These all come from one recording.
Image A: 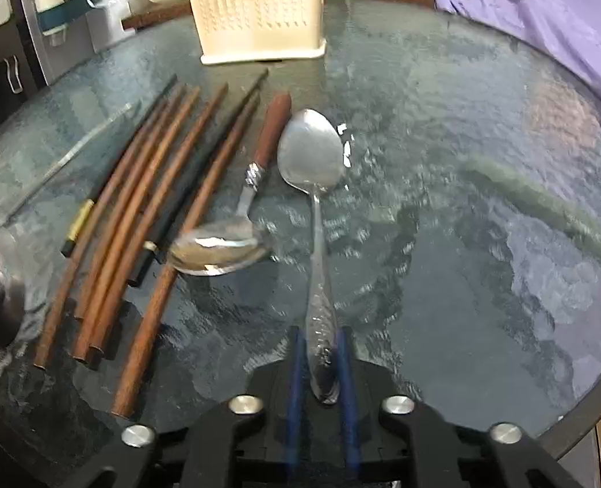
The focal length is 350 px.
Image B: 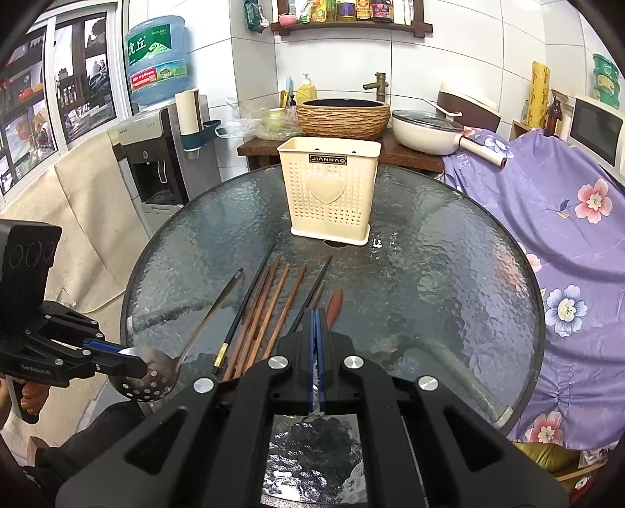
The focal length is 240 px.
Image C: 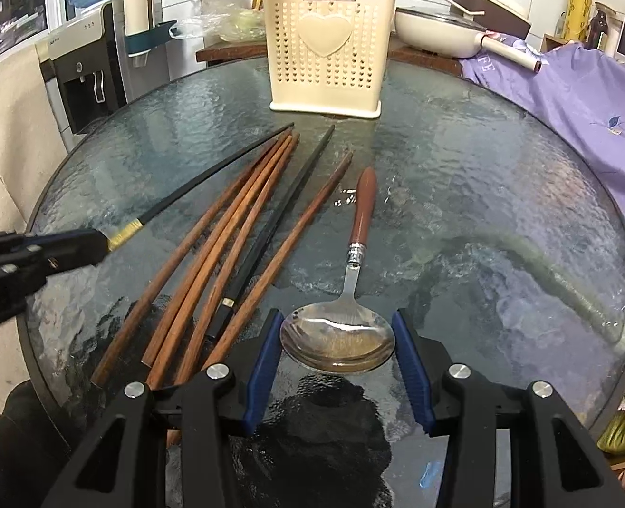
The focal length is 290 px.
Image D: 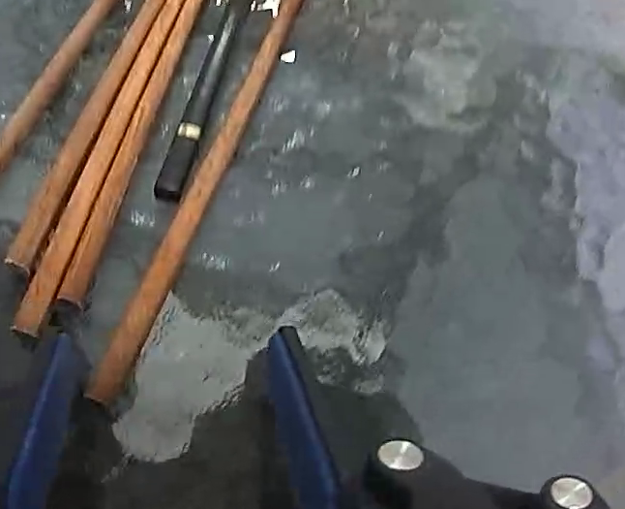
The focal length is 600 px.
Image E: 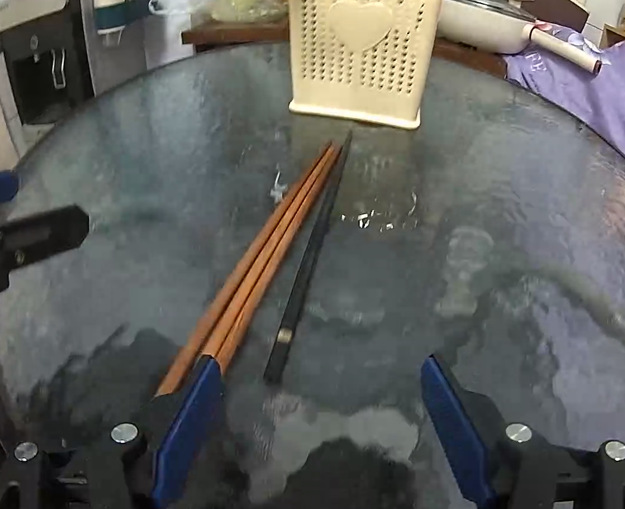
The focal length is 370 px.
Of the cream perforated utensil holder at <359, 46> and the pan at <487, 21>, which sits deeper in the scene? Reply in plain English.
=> Measured from the camera, the farther of the cream perforated utensil holder at <359, 46> and the pan at <487, 21> is the pan.
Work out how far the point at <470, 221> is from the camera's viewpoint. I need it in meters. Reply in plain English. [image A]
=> Along the camera's viewing axis, the point at <470, 221> is 0.17 meters out.
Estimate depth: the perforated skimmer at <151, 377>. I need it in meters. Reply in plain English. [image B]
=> Measured from the camera, the perforated skimmer at <151, 377> is 0.14 meters away.
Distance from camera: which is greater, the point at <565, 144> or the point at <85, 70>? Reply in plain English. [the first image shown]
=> Comparing the point at <85, 70> and the point at <565, 144>, the more distant object is the point at <85, 70>.
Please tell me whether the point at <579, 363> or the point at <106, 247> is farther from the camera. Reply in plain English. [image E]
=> Ranking the point at <579, 363> and the point at <106, 247> by depth, the farther comes out as the point at <106, 247>.
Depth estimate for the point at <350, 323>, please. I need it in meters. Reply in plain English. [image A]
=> The estimated depth of the point at <350, 323> from the camera is 0.14 meters.
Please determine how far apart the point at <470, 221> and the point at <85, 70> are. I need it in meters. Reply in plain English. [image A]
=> The vector from the point at <470, 221> to the point at <85, 70> has a length of 0.56 meters.
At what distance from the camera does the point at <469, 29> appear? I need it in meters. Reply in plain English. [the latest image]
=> The point at <469, 29> sits 0.67 meters from the camera.
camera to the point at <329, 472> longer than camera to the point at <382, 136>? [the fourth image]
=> no
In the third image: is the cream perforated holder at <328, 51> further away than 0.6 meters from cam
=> no
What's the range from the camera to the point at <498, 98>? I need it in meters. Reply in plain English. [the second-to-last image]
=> The point at <498, 98> lies at roughly 0.21 meters from the camera.
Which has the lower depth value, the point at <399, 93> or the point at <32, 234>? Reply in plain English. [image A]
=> Of the point at <32, 234> and the point at <399, 93>, the one nearer the lens is the point at <32, 234>.
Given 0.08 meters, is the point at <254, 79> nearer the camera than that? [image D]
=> no
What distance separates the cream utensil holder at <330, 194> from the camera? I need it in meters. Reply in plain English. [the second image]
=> The cream utensil holder at <330, 194> is at a depth of 0.35 meters.
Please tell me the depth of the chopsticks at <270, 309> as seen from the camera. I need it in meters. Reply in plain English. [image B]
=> The depth of the chopsticks at <270, 309> is 0.30 meters.
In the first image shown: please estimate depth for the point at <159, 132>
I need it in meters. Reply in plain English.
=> The point at <159, 132> lies at roughly 0.25 meters from the camera.
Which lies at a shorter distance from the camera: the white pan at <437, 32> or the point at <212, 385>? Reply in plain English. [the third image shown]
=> Of the white pan at <437, 32> and the point at <212, 385>, the lower depth value goes to the point at <212, 385>.
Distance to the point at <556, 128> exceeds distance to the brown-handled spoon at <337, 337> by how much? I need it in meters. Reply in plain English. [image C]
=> Relative to the brown-handled spoon at <337, 337>, the point at <556, 128> is further back by 0.36 meters.
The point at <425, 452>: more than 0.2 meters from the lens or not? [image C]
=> no
